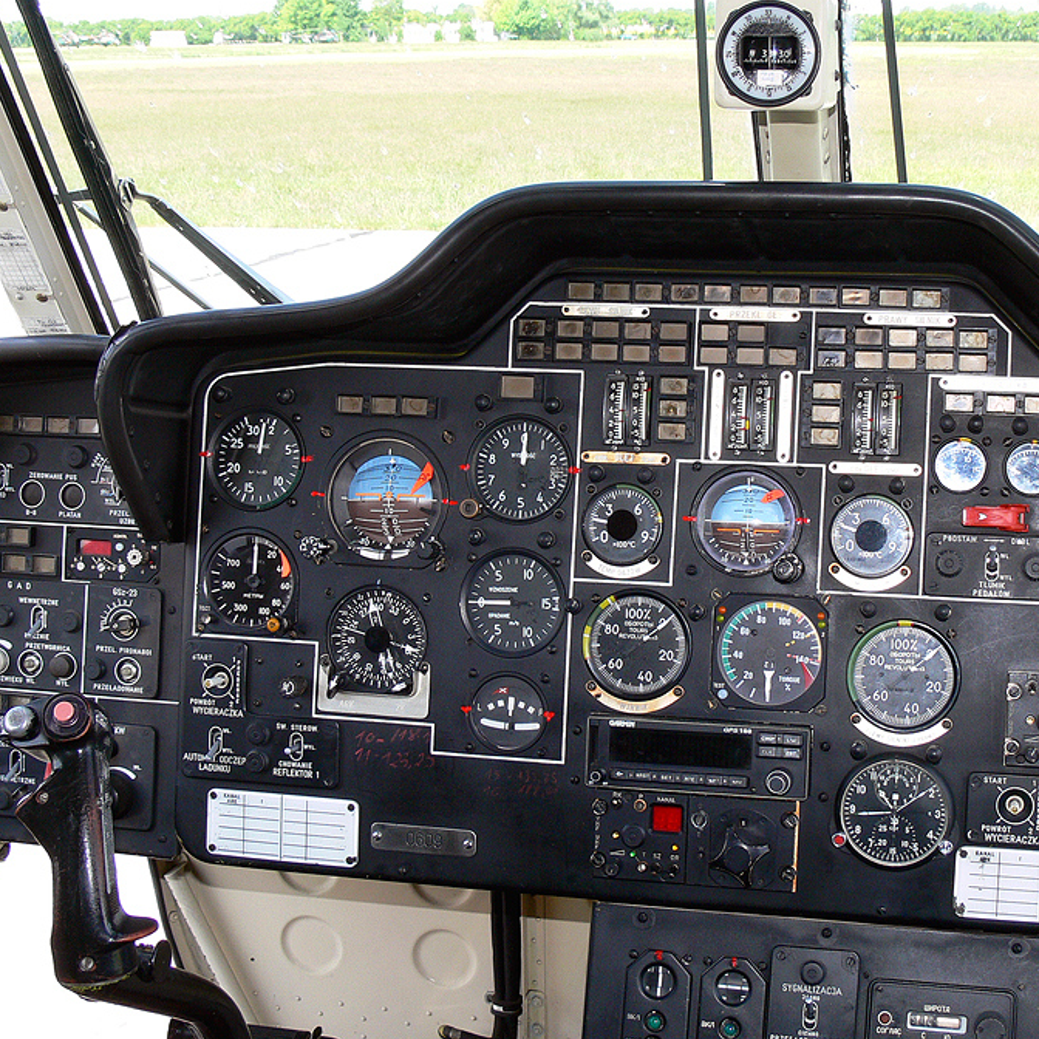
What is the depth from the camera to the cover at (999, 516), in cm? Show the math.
Edges: (963, 518), (1028, 518)
Real size across the line of sight ≈ 4.5 cm
Apparent size = 1028 − 963 = 65 px
Focal length ≈ 1610 px
Depth = focal length × real size / apparent size = 1610 × 4.5 / 65 = 111.5 cm
